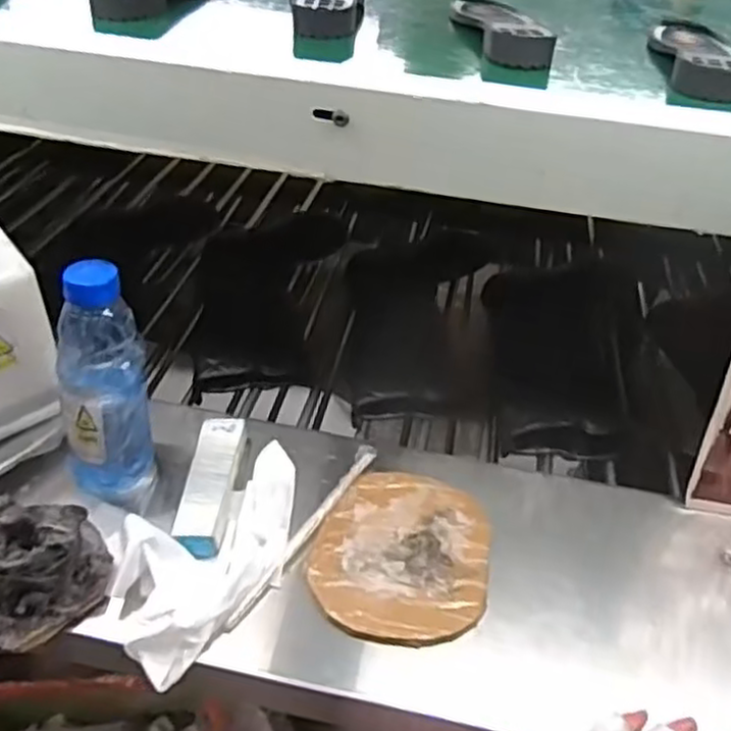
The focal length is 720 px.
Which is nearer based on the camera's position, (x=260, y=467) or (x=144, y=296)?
(x=260, y=467)

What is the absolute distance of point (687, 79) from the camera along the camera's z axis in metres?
0.573

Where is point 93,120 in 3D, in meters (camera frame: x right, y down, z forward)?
(-0.241, -0.217, 0.623)

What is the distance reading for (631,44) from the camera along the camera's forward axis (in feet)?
2.168

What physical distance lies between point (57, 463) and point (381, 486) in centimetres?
29.5

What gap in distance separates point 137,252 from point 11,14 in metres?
0.271

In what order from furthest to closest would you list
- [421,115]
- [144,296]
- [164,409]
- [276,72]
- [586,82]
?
[144,296] → [164,409] → [276,72] → [586,82] → [421,115]

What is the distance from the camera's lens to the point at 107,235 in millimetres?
788

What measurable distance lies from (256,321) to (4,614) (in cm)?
45.9

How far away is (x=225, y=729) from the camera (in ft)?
2.836

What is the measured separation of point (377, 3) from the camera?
2.408ft

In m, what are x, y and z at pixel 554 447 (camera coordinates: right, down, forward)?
(0.191, 0.080, 0.739)

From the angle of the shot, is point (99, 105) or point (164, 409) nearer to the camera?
point (99, 105)

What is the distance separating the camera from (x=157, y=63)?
2.055 feet

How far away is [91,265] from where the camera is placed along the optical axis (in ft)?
1.782

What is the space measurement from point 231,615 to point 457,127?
1.317 ft

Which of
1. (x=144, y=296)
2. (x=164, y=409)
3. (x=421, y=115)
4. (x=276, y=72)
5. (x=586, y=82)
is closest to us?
(x=421, y=115)

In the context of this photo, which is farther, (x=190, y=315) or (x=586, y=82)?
(x=190, y=315)

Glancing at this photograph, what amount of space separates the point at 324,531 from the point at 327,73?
40.7 cm

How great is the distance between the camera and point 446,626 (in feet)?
1.869

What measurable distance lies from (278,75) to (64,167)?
24.2 centimetres

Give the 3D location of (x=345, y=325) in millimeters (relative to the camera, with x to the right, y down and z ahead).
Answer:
(-26, -53, 911)

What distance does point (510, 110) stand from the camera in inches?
20.26
